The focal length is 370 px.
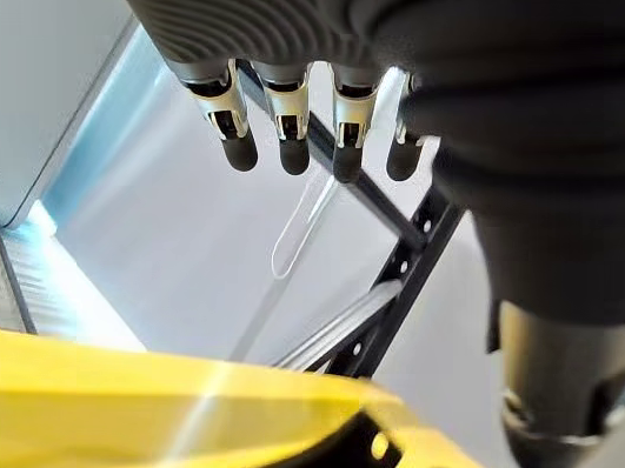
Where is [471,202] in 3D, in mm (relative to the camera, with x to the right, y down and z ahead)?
(34, -7, 80)

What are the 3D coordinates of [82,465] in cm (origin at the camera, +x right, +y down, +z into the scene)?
(-6.6, 6.6, 10.0)

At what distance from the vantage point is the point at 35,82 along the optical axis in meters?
1.589

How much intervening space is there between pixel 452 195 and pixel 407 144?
0.357 feet

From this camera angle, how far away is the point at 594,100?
0.195 feet

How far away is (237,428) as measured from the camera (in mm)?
148

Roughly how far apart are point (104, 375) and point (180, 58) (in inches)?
4.41

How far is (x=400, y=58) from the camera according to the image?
0.224ft

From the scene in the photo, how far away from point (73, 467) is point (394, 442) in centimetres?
15.8

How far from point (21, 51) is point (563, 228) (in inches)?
78.92

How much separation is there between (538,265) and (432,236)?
50.3 centimetres

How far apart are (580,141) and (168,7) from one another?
0.087 meters

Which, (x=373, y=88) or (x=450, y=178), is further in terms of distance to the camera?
(x=373, y=88)

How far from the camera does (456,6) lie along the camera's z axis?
2.16 inches

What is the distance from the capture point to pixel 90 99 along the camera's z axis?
1.716m

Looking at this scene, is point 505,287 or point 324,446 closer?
point 505,287

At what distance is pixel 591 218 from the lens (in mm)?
68

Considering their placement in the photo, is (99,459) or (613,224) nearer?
(613,224)

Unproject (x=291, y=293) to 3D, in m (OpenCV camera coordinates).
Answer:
(-0.068, 0.193, 1.171)

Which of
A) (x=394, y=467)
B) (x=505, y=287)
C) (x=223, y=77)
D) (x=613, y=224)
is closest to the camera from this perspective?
(x=613, y=224)

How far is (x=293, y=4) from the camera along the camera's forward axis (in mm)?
77

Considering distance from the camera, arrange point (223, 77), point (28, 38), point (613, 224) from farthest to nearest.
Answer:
point (28, 38) > point (223, 77) > point (613, 224)

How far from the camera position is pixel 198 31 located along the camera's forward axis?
0.296 feet
